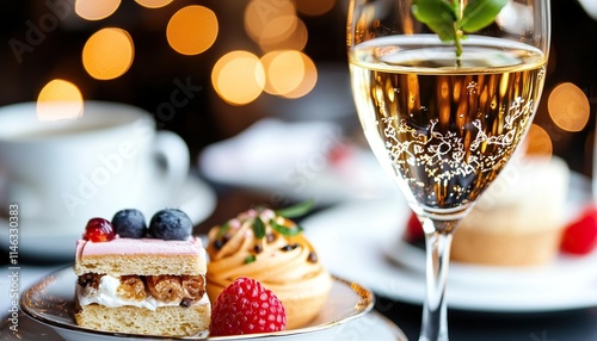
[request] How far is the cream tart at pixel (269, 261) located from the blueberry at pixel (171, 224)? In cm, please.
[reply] It comes to 4.9cm.
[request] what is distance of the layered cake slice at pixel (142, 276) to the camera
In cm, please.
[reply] Estimated at 49.0cm.
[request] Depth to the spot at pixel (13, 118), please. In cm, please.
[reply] It's roughly 67.2cm from the lens.
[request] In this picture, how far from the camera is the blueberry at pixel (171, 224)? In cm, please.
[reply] Roughly 49.1cm from the viewpoint.
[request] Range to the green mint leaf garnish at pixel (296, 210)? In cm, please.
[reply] It's about 53.8cm away.
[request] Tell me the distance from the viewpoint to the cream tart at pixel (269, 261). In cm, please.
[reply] Roughly 52.5cm from the viewpoint.
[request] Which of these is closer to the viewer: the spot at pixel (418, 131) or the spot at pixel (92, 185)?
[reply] That would be the spot at pixel (418, 131).
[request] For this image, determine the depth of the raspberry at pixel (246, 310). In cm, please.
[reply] Close to 46.8cm.
